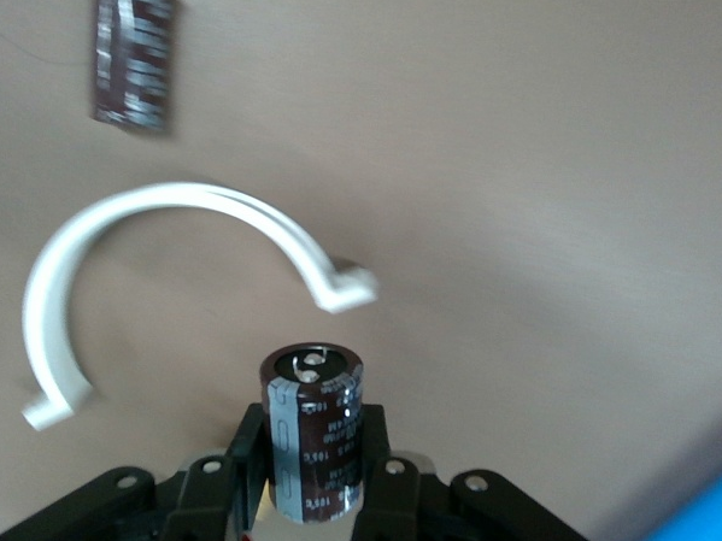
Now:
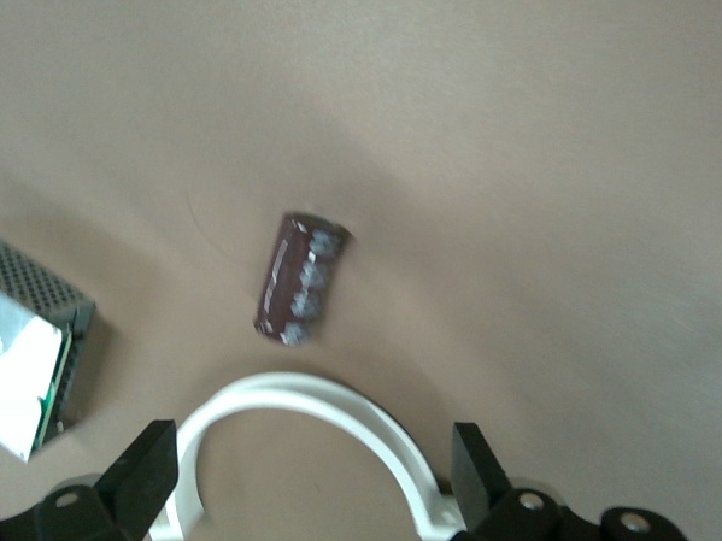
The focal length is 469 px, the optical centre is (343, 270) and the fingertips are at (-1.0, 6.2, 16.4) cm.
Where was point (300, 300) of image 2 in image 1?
[136, 69]
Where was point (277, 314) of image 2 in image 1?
[112, 88]
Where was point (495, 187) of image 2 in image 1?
out of view
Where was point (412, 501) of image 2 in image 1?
[310, 274]
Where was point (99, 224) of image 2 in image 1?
out of view
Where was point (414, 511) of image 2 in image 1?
[311, 283]
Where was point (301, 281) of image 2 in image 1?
[133, 46]
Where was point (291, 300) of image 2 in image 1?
[124, 68]
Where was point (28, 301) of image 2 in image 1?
out of view
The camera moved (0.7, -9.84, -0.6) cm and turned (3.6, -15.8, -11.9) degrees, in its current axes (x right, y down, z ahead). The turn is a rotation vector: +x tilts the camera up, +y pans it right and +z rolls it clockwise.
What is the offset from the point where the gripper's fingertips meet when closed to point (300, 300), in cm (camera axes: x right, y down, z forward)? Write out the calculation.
Same point in image 1: (136, 69)
Lens distortion: small
Corrected for the turn = (136, 69) rotated by (-3.6, 15.8, 11.9) degrees = (317, 93)
Disparity in y = 93 − 300 = -207 px
Pixels from centre = 93 − 270 = -177 px
Depth = (focal length × move down − pixels from centre × move ahead) ÷ disparity = (469 × (-9.84) − (-177) × (-0.6)) ÷ (-207) = (-4614.96 − 106.2) ÷ (-207) = -4721.16 ÷ (-207) = 22.8 cm
Right of the camera = (x − centre x) × depth ÷ focal length = (300 − 343) × 22.8 ÷ 469 = -2.1 cm
Down from the camera = (y − centre y) × depth ÷ focal length = (300 − 270) × 22.8 ÷ 469 = 1.5 cm
Offset = (right, down, depth) − fingertips = (-2.1, 1.5, 22.8) − (-1.0, 6.2, 16.4) = (-1.1, -4.7, 6.4) cm
Between the fingers? no
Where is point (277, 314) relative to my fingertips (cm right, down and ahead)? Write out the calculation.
Same point in image 1: (112, 88)
Lens distortion: small
Corrected for the turn = (112, 88) rotated by (-3.6, 15.8, 11.9) degrees = (293, 107)
Disparity in y = 107 − 314 = -207 px
Pixels from centre = 107 − 270 = -163 px
Depth = (focal length × move down − pixels from centre × move ahead) ÷ disparity = (469 × (-9.84) − (-163) × (-0.6)) ÷ (-207) = (-4614.96 − 97.8) ÷ (-207) = -4712.76 ÷ (-207) = 22.8 cm
Right of the camera = (x − centre x) × depth ÷ focal length = (277 − 343) × 22.8 ÷ 469 = -3.2 cm
Down from the camera = (y − centre y) × depth ÷ focal length = (314 − 270) × 22.8 ÷ 469 = 2.1 cm
Offset = (right, down, depth) − fingertips = (-3.2, 2.1, 22.8) − (-1.0, 6.2, 16.4) = (-2.2, -4.1, 6.4) cm
Between the fingers? no
